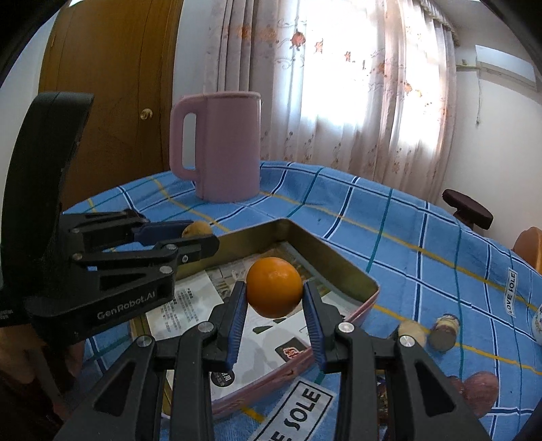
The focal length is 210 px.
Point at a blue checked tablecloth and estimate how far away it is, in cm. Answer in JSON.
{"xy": [423, 258], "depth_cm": 27.0}
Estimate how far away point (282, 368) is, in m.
0.105
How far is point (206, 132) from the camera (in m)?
0.333
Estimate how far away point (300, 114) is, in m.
0.941
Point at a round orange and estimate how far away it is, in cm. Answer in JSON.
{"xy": [273, 292], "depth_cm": 10.7}
